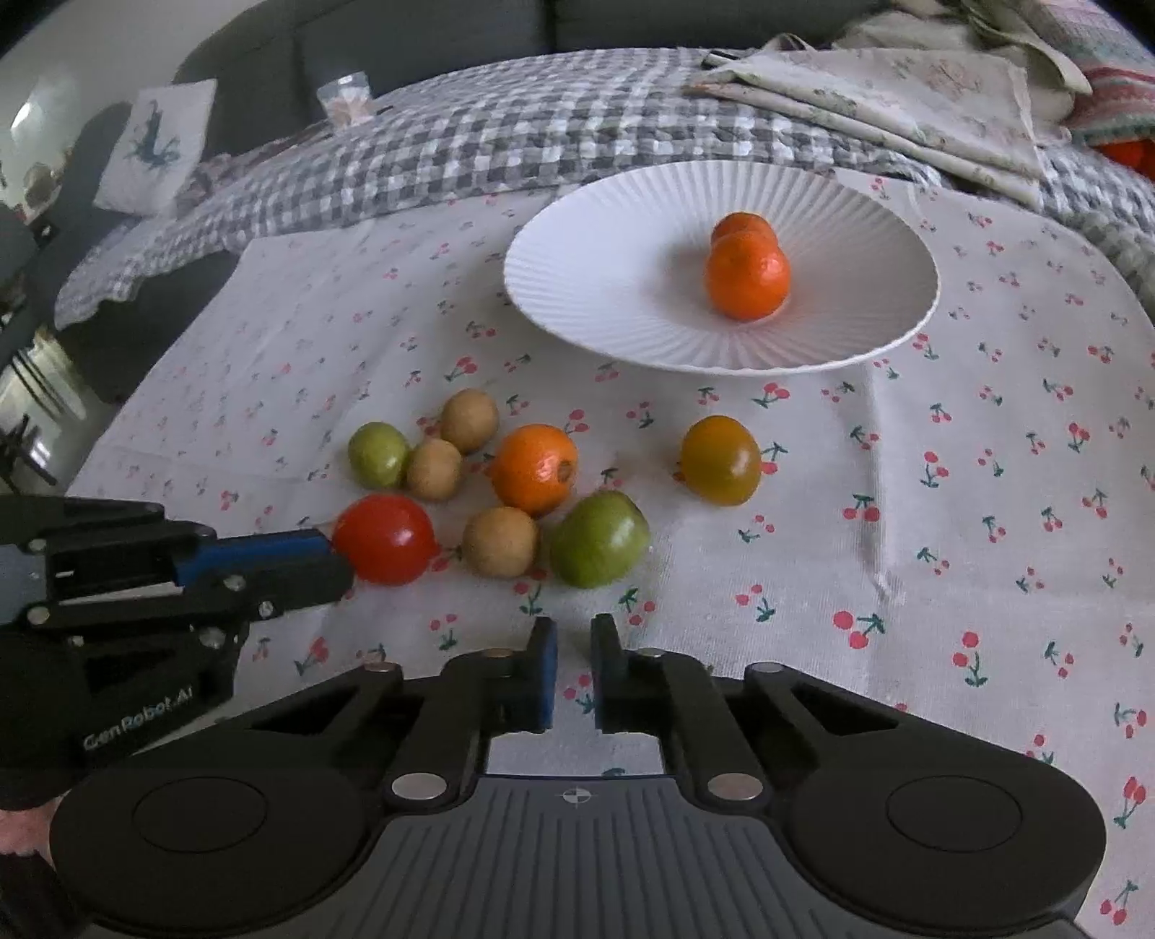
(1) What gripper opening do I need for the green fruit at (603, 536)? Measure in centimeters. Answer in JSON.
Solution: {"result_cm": 3}
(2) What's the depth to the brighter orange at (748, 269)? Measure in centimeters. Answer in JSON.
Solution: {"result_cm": 21}
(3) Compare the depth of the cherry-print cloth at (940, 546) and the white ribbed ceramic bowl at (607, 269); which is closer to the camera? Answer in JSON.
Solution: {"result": "cherry-print cloth"}
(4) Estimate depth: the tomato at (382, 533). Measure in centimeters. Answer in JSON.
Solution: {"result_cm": 18}
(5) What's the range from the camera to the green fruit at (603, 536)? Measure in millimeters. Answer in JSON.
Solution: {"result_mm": 167}
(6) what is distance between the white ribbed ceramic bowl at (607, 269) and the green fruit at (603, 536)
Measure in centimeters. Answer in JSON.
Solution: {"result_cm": 17}
